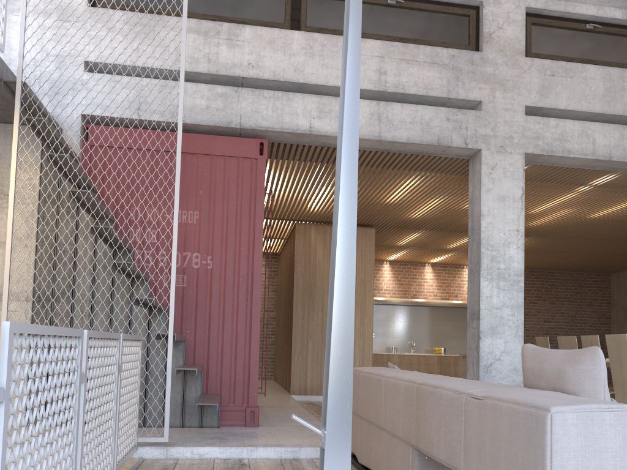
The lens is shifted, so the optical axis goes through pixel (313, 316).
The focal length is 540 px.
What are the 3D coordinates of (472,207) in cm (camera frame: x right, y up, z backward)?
(186, 127, -627)

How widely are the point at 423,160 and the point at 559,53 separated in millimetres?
2045

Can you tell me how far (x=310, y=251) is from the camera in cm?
970

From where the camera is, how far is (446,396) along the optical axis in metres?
2.50

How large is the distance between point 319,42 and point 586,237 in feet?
23.8

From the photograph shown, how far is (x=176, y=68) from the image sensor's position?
5626 mm

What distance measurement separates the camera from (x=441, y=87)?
19.9 feet

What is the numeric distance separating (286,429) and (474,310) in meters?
2.52

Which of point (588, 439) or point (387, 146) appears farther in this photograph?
point (387, 146)

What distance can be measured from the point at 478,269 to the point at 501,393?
4.16m

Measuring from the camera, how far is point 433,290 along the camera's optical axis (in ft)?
46.6

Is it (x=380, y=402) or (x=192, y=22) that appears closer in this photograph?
(x=380, y=402)

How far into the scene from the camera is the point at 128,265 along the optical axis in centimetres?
466

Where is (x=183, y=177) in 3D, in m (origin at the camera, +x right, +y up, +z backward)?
(-1.37, 1.47, -5.70)

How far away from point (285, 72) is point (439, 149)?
192 cm

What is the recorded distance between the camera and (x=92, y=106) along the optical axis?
548 centimetres

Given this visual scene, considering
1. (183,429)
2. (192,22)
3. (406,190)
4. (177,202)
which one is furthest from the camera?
(406,190)

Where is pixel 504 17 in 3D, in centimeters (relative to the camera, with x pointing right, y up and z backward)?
(221, 346, -622)

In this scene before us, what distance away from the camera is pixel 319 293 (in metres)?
9.69

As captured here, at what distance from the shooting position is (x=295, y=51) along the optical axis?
583 cm

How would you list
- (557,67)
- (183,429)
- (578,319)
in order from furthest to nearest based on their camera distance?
(578,319)
(557,67)
(183,429)

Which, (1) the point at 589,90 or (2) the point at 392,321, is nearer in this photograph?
(1) the point at 589,90

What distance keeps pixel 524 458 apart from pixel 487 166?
4.95 metres
